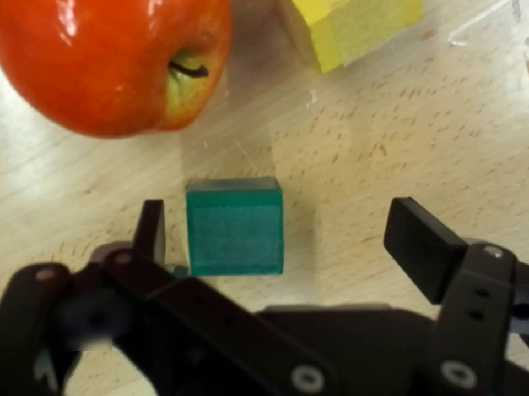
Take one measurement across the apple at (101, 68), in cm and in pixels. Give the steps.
Actual size ≈ 7.2 cm
Endpoints: (2, 68), (223, 68)
Size in the image = 223 − 2 = 221 px
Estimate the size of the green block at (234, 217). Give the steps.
Actual size ≈ 4.2 cm
Endpoints: (233, 178), (236, 274)
Size in the image = √((236 − 233)² + (274 − 178)²) = 96 px
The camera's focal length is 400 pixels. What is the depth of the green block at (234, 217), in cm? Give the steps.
Depth = focal length × actual size ÷ size in the image = 400 × 4.2 ÷ 96 = 17.5 cm
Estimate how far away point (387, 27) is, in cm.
14.3
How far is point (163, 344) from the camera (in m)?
0.096
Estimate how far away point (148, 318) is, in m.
0.096
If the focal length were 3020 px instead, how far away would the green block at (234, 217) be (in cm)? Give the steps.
Depth = focal length × actual size ÷ size in the image = 3020 × 4.2 ÷ 96 = 132.1 cm
